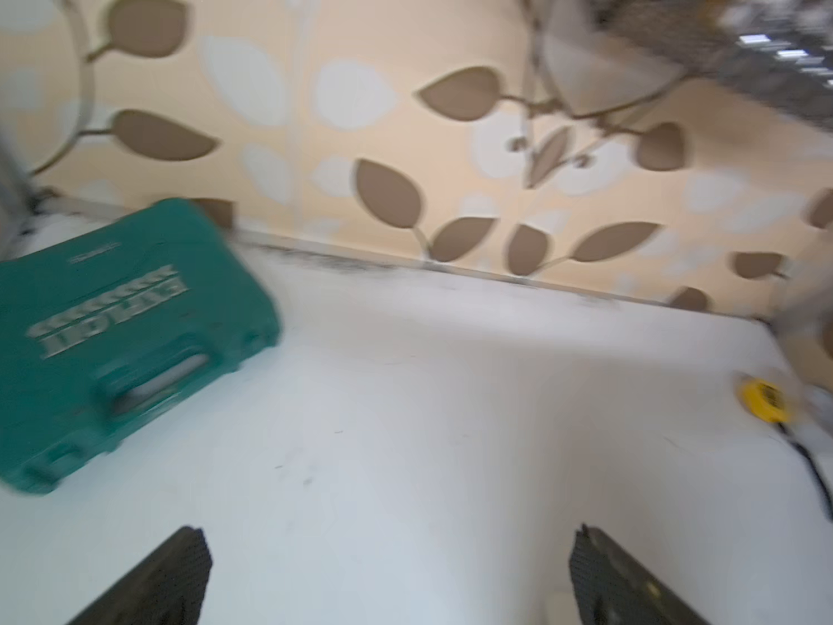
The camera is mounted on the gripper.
<question>distance left right from fingers to the green tool case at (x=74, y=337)? Tell me briefly.</question>
<answer>27.2 centimetres left or so.</answer>
<question>the depth at the green tool case? Tell me briefly.</question>
<answer>About 32.0 centimetres from the camera.</answer>
